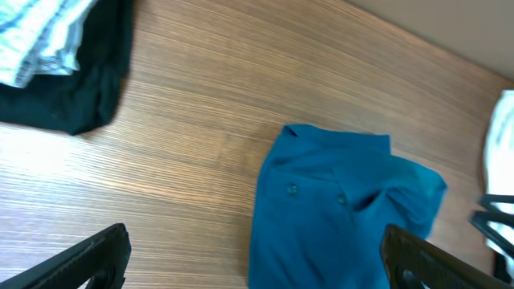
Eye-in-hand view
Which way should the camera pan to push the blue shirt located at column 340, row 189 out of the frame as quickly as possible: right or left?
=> Left
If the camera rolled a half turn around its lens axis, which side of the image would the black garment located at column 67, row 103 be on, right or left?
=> Right
